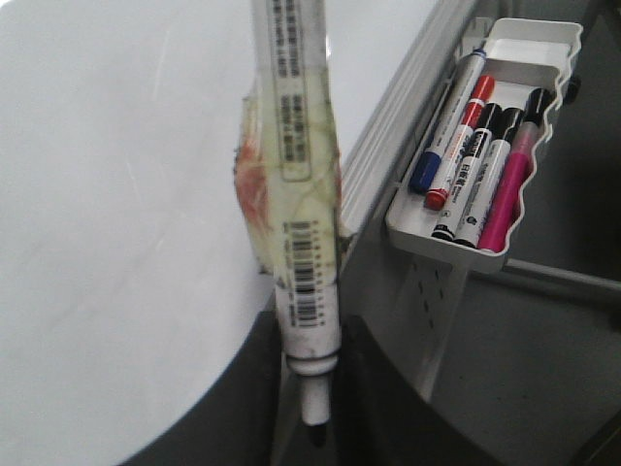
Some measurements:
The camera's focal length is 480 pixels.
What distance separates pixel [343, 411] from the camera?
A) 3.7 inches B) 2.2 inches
A) 3.7 inches
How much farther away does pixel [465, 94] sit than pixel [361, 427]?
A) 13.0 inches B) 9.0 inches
A) 13.0 inches
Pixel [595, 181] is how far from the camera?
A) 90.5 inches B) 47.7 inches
B) 47.7 inches
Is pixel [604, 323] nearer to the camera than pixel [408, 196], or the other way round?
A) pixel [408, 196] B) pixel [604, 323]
A) pixel [408, 196]
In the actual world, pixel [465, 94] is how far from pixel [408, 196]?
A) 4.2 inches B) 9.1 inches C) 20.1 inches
A) 4.2 inches
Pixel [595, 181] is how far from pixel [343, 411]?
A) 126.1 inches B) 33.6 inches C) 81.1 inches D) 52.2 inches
D) 52.2 inches
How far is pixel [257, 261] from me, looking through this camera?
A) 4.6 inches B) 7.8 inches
A) 4.6 inches
